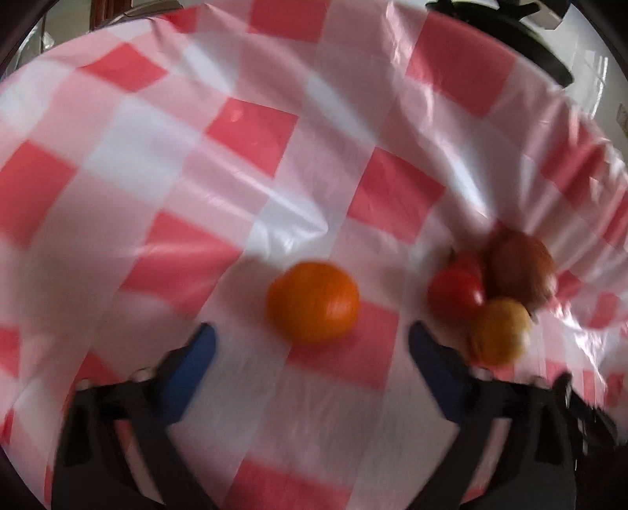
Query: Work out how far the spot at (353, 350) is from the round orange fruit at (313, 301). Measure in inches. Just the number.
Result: 1.8
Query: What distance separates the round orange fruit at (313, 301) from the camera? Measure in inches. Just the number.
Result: 4.1
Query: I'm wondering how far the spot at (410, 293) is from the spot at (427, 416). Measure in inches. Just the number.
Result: 3.3
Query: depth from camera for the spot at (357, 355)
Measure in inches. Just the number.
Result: 5.0
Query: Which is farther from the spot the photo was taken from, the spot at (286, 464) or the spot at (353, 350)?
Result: spot at (353, 350)
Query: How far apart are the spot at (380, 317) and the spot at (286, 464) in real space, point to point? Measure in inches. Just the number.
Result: 4.1
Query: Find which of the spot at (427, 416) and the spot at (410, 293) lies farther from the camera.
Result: spot at (410, 293)
